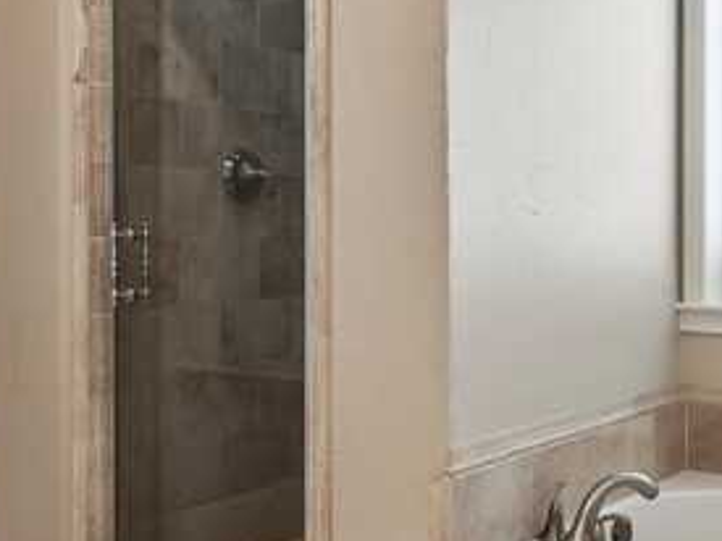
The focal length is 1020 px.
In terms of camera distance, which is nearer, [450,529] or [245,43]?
[450,529]

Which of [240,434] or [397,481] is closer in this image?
[397,481]

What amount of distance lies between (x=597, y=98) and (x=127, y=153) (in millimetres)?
1260

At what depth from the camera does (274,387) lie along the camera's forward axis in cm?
263

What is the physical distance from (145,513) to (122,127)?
1037mm

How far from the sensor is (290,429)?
2492 millimetres

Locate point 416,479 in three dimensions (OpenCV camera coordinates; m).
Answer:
(0.11, 0.42, 2.04)

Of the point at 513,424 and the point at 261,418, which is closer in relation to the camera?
the point at 513,424

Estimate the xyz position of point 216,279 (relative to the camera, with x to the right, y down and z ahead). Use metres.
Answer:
(-0.39, 0.02, 2.86)

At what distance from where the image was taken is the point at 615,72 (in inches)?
97.8

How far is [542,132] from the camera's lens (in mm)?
2237

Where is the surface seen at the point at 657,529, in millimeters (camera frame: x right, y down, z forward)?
(715, 622, 2395)

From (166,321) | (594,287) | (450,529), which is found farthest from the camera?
(166,321)

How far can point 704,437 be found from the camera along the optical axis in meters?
2.72

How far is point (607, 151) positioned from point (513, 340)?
0.60 metres

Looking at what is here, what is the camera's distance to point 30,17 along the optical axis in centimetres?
270

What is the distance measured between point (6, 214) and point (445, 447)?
4.37 feet

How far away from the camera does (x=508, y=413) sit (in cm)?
216

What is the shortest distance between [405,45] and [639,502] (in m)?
1.22

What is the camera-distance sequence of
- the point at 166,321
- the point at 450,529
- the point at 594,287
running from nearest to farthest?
the point at 450,529, the point at 594,287, the point at 166,321

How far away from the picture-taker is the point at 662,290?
271cm

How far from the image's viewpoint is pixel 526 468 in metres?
2.17

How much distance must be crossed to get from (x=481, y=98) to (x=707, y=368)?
1.19 m
